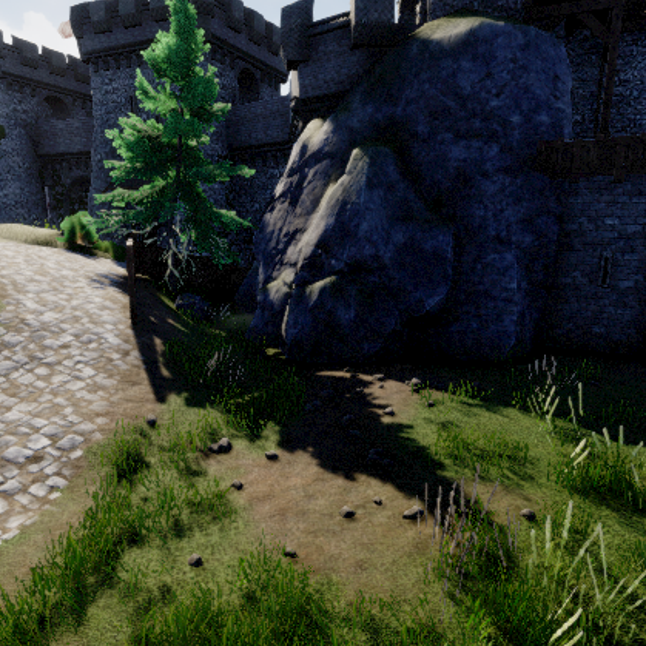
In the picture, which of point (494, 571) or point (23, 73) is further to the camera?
point (23, 73)

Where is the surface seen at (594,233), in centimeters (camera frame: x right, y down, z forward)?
(749, -247, 1368)

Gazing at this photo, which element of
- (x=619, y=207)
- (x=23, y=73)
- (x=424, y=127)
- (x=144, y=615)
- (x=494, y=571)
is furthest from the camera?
(x=23, y=73)

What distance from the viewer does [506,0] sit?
57.3 feet

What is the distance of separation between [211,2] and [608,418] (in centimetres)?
3106

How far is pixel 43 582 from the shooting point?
526 centimetres

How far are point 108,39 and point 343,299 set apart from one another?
30207mm

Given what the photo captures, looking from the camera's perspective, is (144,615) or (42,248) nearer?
(144,615)

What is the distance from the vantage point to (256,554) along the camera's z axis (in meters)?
5.75

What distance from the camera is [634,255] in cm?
1338

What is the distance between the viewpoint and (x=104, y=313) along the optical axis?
1266cm

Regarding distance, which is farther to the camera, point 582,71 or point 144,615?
point 582,71

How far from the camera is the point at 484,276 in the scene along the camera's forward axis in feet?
44.1

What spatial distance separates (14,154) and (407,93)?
121 feet

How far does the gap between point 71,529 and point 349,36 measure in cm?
1753

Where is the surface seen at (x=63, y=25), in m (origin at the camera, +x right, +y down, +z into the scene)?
(-24.22, -27.85, 45.67)

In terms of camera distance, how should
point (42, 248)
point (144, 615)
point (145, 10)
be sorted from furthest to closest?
point (145, 10)
point (42, 248)
point (144, 615)

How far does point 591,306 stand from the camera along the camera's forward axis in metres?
14.0

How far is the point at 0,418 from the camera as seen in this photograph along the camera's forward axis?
333 inches

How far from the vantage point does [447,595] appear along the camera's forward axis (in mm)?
5166

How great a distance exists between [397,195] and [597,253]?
5.77m

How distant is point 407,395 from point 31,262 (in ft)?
42.0

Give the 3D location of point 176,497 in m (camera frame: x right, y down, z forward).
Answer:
(-2.04, 2.43, 6.89)
